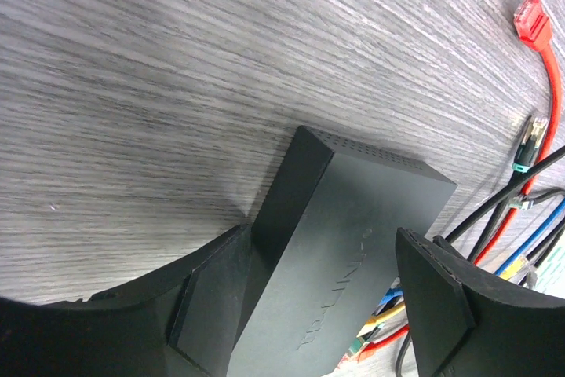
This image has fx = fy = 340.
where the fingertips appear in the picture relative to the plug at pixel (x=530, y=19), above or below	below
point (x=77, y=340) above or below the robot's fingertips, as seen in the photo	below
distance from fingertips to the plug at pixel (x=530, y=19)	0.148m
